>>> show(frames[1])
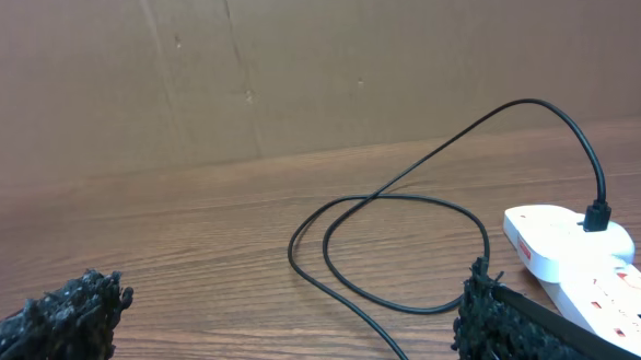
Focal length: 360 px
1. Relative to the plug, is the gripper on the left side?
Yes.
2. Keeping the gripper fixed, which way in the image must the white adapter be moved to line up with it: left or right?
Left.
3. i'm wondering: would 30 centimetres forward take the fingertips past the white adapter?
Yes.
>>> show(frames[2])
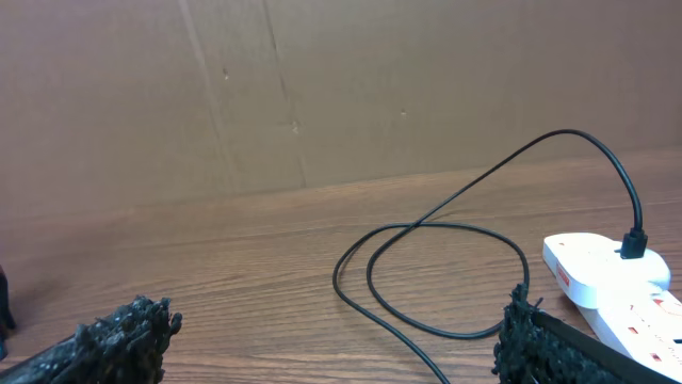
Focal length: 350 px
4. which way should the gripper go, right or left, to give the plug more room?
Left.
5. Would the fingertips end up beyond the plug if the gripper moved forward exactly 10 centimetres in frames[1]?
No.
